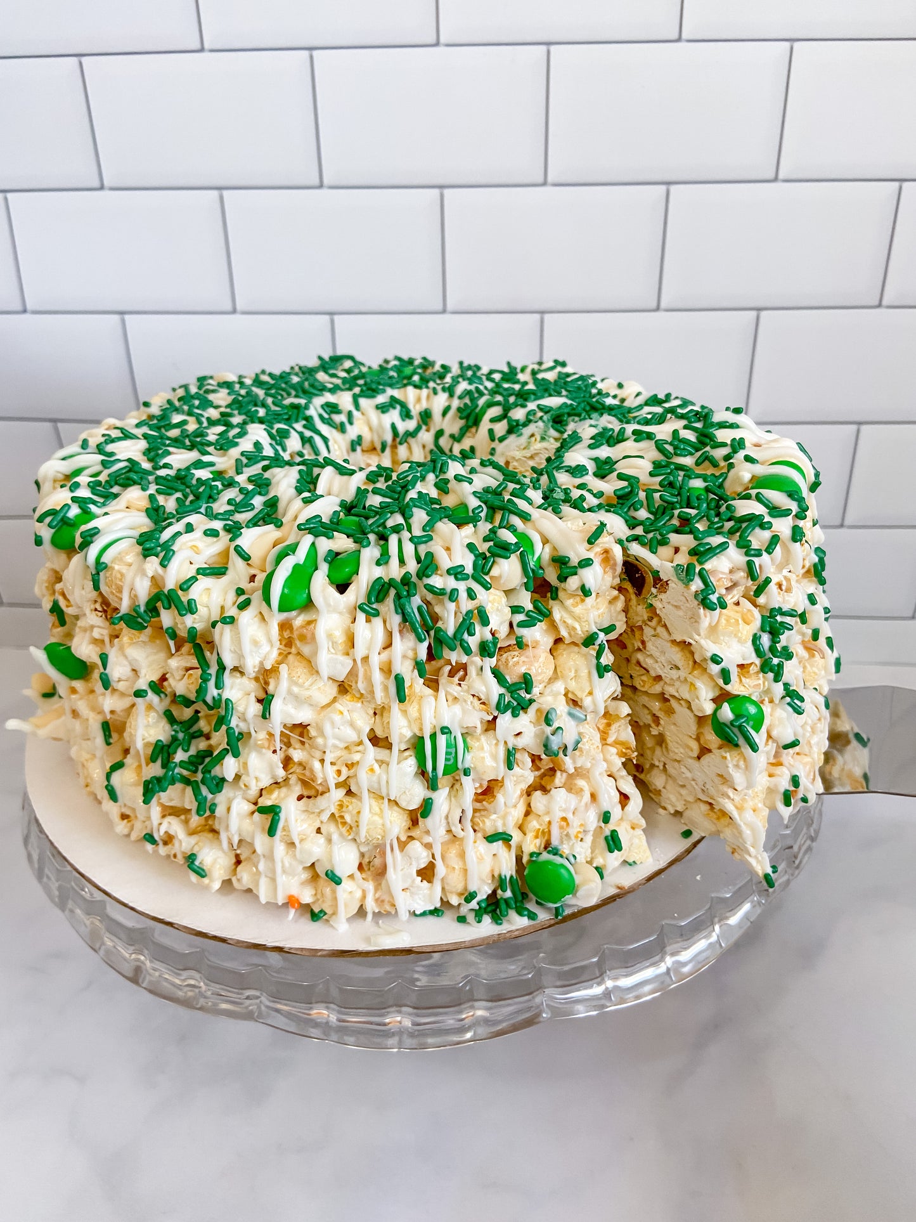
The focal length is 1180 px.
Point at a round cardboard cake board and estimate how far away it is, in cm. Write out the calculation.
Position in the image: (241, 907)
Opposite edges: (50, 838), (685, 853)
Span in the image = √((685 - 50)² + (853 - 838)²) = 635 px
Actual span ≈ 19.9 cm
Depth = focal length · actual span / span in the image = 1180 · 19.9 / 635 = 37.0 cm
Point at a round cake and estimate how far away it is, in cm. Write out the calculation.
Position in the image: (432, 632)
Opposite edges: (52, 626), (828, 638)
Span in the image = √((828 - 52)² + (638 - 626)²) = 776 px
Actual span ≈ 23.9 cm
Depth = focal length · actual span / span in the image = 1180 · 23.9 / 776 = 36.3 cm
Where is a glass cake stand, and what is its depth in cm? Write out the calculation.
Position in the image: (438, 979)
Opposite edges: (115, 967), (774, 900)
Span in the image = √((774 - 115)² + (967 - 900)²) = 662 px
Actual span ≈ 20.2 cm
Depth = focal length · actual span / span in the image = 1180 · 20.2 / 662 = 36.0 cm
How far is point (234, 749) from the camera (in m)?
0.35
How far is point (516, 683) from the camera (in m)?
0.35
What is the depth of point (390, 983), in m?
0.35
